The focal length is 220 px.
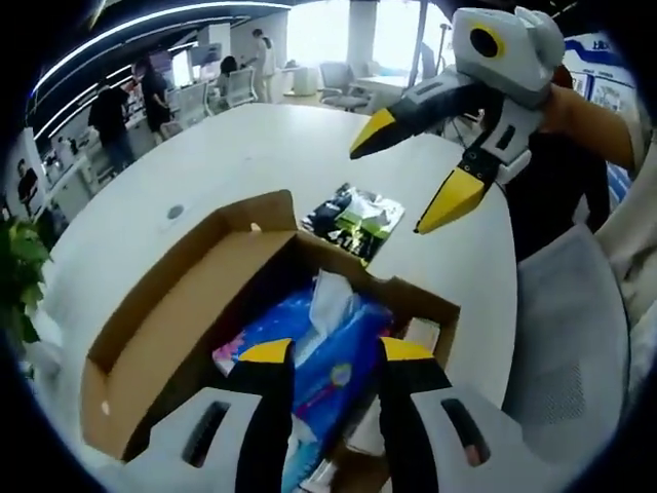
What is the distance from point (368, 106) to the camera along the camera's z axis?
2121mm

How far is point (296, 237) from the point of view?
0.19 meters

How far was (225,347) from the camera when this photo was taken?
131mm

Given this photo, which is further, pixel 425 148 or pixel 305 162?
pixel 425 148

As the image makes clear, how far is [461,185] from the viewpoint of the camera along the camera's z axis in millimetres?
109

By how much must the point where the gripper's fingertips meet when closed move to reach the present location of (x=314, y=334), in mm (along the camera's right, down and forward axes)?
(-13, 14, 23)

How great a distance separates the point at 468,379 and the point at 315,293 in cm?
19.9

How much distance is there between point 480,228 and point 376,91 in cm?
215.6

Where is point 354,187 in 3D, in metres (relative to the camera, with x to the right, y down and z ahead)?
(0.033, -0.103, 0.381)

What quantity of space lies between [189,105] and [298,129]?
211.6cm

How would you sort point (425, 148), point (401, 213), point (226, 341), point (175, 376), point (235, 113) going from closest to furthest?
point (175, 376) < point (226, 341) < point (401, 213) < point (425, 148) < point (235, 113)

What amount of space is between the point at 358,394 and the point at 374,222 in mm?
241

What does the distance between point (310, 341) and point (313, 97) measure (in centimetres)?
467.7

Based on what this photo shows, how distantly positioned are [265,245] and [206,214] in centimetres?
22.0

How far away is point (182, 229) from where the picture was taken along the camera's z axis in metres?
0.30

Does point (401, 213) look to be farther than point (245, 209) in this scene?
Yes

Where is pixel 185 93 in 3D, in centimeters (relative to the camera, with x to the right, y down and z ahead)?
(-159.8, -159.0, 143.9)

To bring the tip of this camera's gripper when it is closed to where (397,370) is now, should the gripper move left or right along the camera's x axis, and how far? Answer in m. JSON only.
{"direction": "right", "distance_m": 0.028}

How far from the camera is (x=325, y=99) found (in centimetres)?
221.9

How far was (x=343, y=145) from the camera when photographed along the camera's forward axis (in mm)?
502

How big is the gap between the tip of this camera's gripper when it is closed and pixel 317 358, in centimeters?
2.6

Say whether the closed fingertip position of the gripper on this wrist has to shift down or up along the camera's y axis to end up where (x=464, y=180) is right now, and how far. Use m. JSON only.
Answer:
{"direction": "up", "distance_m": 0.089}

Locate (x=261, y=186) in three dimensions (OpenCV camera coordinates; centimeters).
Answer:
(-14.1, -10.9, 37.9)

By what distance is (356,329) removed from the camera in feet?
0.49

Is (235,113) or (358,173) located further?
(235,113)

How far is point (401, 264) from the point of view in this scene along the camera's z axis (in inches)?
10.88

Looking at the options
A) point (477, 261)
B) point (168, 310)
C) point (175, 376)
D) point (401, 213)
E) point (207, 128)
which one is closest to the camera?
point (175, 376)
